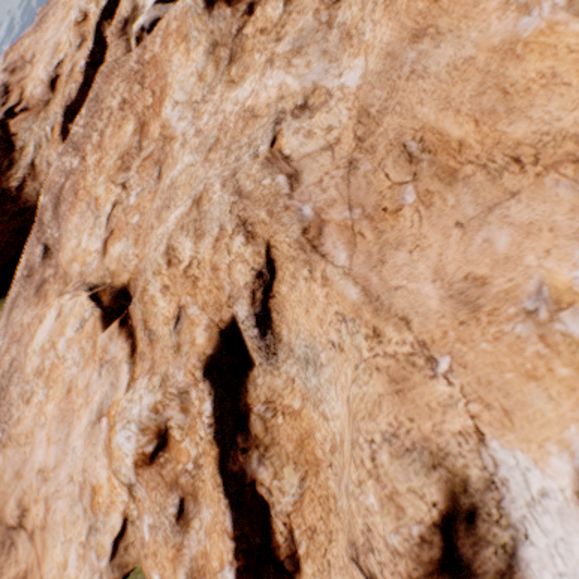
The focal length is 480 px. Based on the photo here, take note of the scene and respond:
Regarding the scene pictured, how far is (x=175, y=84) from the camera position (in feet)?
94.6

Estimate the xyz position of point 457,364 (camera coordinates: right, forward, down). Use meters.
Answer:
(3.87, 10.92, 1.69)

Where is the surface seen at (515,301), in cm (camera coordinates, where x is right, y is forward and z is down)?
(527, 1087, 26)

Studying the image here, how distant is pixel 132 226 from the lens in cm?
2727

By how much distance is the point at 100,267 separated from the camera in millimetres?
27540

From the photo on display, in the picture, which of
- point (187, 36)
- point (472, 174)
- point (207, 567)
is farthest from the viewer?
point (187, 36)

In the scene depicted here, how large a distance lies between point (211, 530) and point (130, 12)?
117ft

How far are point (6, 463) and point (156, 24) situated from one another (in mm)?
27485

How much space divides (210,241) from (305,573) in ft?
36.9

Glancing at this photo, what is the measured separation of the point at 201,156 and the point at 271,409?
13414 mm

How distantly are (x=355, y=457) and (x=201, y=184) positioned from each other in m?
13.3

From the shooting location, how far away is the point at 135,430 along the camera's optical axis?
58.8ft

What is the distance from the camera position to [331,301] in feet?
46.4

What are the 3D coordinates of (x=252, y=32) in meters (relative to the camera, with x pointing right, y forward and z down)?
(-2.02, 25.42, -14.17)

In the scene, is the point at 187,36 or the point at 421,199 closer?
the point at 421,199

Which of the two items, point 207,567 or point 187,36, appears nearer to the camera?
point 207,567

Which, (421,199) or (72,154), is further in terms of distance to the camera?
(72,154)

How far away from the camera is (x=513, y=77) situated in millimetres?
13703

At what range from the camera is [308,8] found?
73.0ft

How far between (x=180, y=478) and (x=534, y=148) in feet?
50.3

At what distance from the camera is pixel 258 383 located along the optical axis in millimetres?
16857

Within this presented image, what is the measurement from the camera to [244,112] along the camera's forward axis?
21930mm

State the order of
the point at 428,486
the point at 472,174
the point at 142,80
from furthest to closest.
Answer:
the point at 142,80 > the point at 472,174 > the point at 428,486
